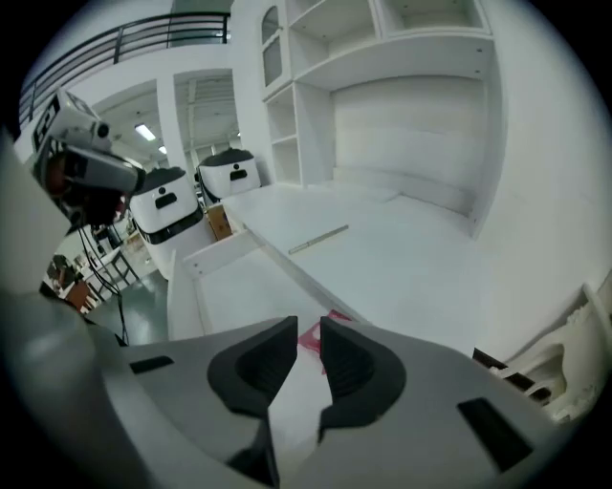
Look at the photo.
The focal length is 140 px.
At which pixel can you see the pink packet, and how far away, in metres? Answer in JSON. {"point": [311, 339], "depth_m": 0.234}
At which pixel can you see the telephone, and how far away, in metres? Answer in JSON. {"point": null, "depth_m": null}
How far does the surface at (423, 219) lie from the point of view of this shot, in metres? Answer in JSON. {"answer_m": 0.354}
